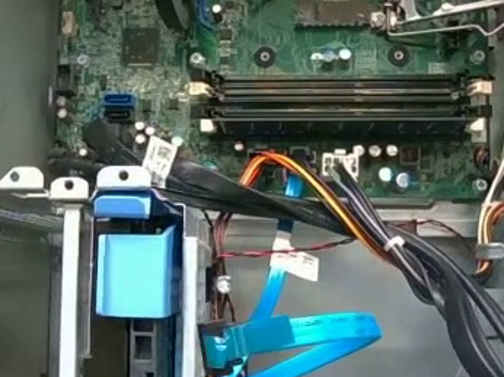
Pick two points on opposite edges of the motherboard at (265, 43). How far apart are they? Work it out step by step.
Real size ≈ 24.3 cm
Opposite edges: (60, 43), (488, 43)
Size in the image = 488 − 60 = 428 px
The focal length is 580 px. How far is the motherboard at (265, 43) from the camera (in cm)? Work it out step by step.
Distance = focal length × real size / size in the image = 580 × 24.3 / 428 = 32.9 cm
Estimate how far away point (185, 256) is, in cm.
19.5
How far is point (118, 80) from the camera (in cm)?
33.3
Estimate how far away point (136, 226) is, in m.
0.189
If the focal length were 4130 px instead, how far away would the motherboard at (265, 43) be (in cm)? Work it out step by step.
Distance = focal length × real size / size in the image = 4130 × 24.3 / 428 = 234.5 cm
